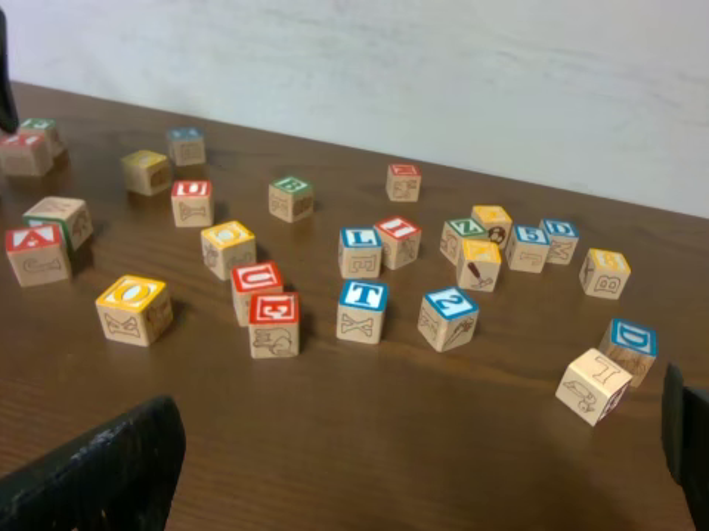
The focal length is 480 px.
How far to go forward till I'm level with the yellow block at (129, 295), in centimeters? 18.3cm
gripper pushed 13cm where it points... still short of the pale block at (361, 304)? yes
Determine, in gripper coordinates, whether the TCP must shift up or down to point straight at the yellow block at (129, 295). down
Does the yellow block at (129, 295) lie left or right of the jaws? left
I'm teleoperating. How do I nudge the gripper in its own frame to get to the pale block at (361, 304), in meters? left by 0.038m; down by 0.083m; forward by 0.201m
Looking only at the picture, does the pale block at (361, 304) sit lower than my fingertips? no
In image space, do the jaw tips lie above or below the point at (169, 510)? above
